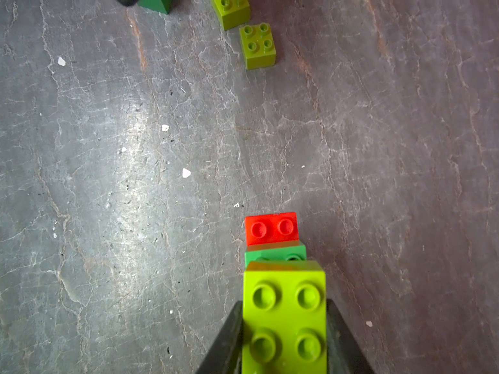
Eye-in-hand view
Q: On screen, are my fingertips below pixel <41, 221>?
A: yes
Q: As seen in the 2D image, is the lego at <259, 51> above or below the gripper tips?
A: above
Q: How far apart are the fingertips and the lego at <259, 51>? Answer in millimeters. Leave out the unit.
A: 220
